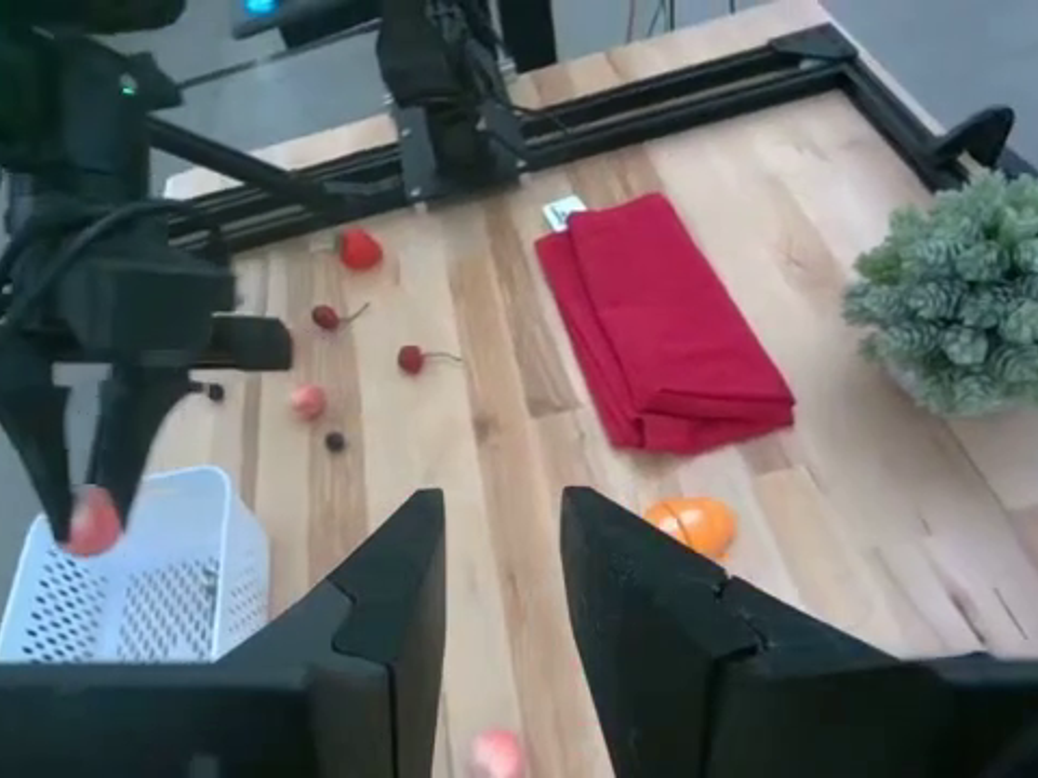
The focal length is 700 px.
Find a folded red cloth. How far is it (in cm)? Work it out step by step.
Position in the image: (662, 323)
Edge pixels: (578, 360), (734, 300)
Size in the image = sqrt((734 - 578)^2 + (360 - 300)^2) = 167 px
Actual size ≈ 12.9 cm
Distance from the camera = focal length * actual size / size in the image = 700 * 12.9 / 167 = 54.1 cm
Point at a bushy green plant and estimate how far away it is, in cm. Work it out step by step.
Position in the image: (995, 292)
Edge pixels: (985, 171), (985, 411)
Size in the image = 411 - 171 = 240 px
Actual size ≈ 13.4 cm
Distance from the camera = focal length * actual size / size in the image = 700 * 13.4 / 240 = 39.1 cm
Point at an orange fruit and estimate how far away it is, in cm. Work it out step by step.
Position in the image: (693, 526)
Edge pixels: (663, 500), (733, 539)
Size in the image = sqrt((733 - 663)^2 + (539 - 500)^2) = 80 px
Actual size ≈ 4.8 cm
Distance from the camera = focal length * actual size / size in the image = 700 * 4.8 / 80 = 42.0 cm
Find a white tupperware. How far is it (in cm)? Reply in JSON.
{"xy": [143, 595], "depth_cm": 52.1}
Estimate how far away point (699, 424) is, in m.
0.485
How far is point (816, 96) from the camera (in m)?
0.679
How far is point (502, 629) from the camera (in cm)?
44.8
